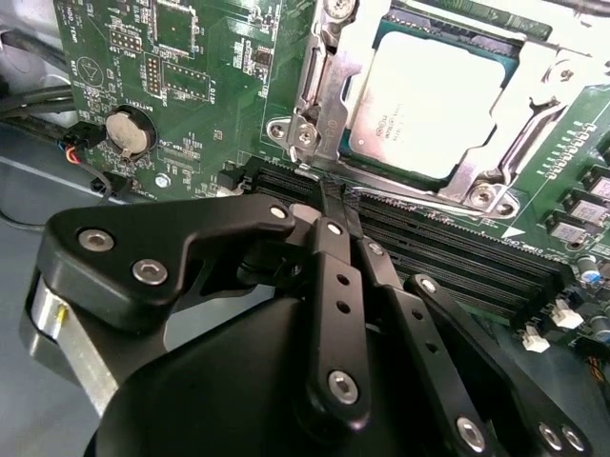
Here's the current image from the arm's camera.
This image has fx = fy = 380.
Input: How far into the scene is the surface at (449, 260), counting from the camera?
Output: Measured from the camera, the surface at (449, 260) is 16.7 cm away.
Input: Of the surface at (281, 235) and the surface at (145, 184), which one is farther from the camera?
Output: Checking the surface at (145, 184) against the surface at (281, 235), the farther from the camera turns out to be the surface at (145, 184).
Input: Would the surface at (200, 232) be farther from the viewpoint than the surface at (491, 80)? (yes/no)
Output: No
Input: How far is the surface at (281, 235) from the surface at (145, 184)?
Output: Going straight from the surface at (281, 235) to the surface at (145, 184) covers 11.4 cm.
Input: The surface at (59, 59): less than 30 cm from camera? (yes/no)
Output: Yes
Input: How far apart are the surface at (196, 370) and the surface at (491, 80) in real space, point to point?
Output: The actual distance between the surface at (196, 370) and the surface at (491, 80) is close to 11.3 cm.
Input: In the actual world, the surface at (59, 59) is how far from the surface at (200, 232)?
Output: The distance separating the surface at (59, 59) and the surface at (200, 232) is roughly 14.9 cm.
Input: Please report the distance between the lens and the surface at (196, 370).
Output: The surface at (196, 370) appears at a camera distance of 6.2 cm.
